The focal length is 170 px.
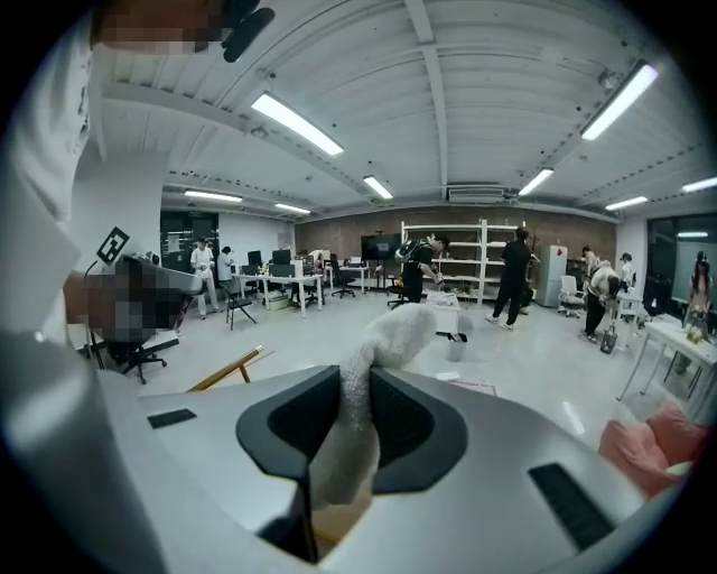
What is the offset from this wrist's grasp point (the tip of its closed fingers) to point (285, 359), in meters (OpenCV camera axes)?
(-0.845, 0.809, 1.695)

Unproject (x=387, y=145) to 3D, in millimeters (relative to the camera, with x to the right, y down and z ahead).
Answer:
(452, -2178, 2158)

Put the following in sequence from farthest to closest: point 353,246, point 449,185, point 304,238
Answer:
point 304,238
point 353,246
point 449,185

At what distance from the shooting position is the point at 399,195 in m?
4.367

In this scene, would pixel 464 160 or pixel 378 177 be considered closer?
pixel 464 160

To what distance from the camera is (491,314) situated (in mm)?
2667

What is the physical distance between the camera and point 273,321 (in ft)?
9.532

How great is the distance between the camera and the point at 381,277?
5.168 metres

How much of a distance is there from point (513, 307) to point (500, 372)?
54.79 inches

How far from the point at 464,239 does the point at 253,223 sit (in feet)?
21.653

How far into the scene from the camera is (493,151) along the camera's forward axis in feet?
5.990

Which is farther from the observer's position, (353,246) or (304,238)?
(304,238)

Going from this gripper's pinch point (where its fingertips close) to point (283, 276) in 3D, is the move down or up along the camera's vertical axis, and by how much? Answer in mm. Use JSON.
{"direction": "up", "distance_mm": 234}

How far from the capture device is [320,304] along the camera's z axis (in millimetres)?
3494

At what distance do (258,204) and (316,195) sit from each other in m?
1.759

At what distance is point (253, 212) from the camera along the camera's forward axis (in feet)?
15.536

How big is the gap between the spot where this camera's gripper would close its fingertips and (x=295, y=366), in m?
1.909

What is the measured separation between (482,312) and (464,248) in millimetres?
1780

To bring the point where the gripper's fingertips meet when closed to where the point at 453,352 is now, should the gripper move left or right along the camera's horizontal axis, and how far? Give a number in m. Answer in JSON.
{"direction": "right", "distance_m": 1.032}

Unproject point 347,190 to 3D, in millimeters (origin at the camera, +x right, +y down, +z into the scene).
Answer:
(-257, -2447, 3983)

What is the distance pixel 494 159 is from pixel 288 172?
386.0 cm

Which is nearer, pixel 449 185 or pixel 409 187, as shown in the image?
pixel 449 185

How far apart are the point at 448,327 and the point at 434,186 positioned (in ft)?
9.809

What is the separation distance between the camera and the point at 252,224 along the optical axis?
16.838ft

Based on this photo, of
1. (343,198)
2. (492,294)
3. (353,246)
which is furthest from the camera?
(353,246)

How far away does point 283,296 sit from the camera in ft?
12.021

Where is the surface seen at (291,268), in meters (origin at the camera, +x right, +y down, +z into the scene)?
(-1.219, -0.318, 2.994)
